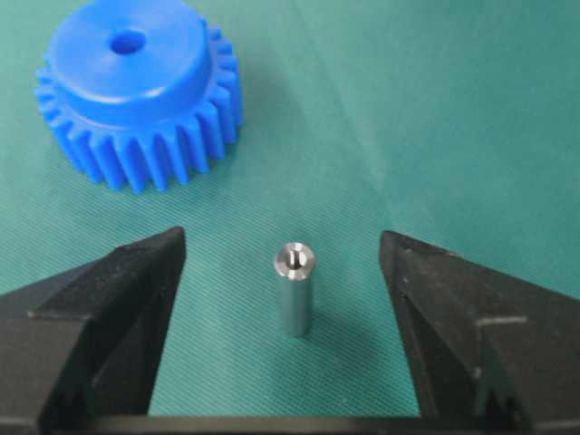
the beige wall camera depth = not in frame
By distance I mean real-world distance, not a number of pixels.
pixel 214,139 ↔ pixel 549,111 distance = 6 inches
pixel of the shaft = 295,287
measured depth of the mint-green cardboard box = mint-green cardboard box not visible
